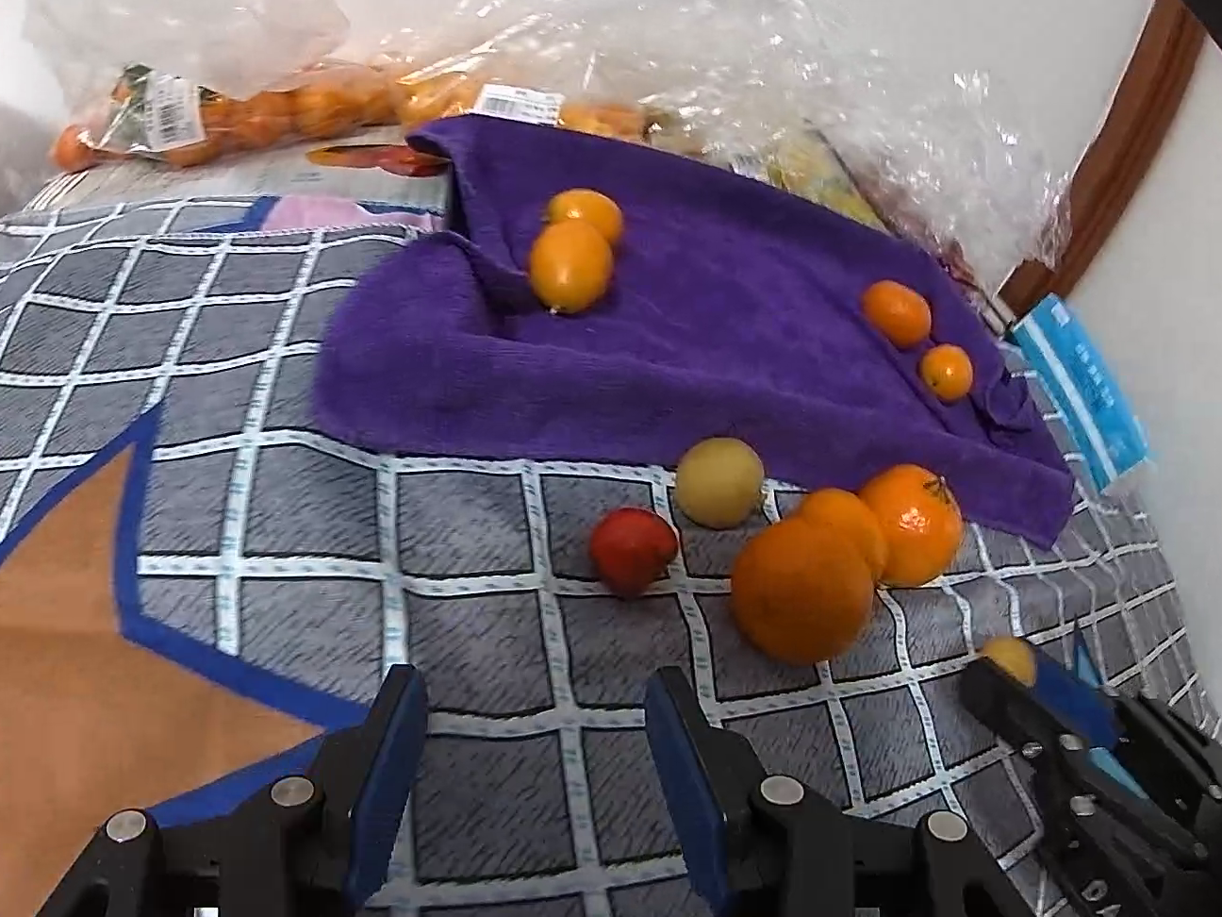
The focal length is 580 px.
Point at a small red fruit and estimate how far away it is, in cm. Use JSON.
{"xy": [632, 547], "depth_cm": 14.7}
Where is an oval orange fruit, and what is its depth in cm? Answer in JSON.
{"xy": [888, 305], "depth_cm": 25.8}
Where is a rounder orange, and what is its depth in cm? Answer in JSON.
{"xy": [800, 586], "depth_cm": 13.7}
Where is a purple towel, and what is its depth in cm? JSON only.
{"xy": [726, 326], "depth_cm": 23.6}
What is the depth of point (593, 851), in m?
0.115
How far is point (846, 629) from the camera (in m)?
0.138
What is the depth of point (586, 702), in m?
0.137
